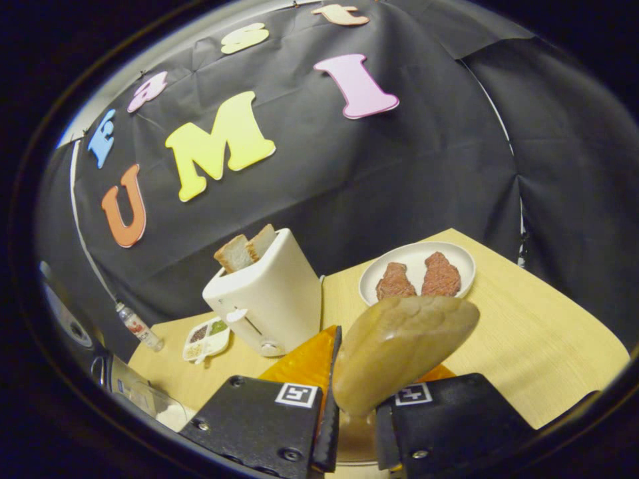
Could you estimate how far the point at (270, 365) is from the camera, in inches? 11.1 in.
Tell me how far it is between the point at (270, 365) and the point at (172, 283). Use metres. 0.585 m.
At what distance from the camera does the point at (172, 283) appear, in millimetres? 636 mm.
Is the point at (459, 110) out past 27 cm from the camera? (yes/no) Yes.
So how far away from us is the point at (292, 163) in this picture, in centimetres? 54.3 cm.
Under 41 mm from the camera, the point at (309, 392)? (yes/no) No.
